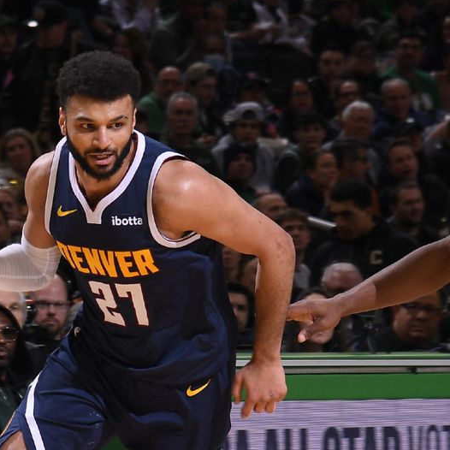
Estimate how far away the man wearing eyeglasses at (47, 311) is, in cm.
1174.2
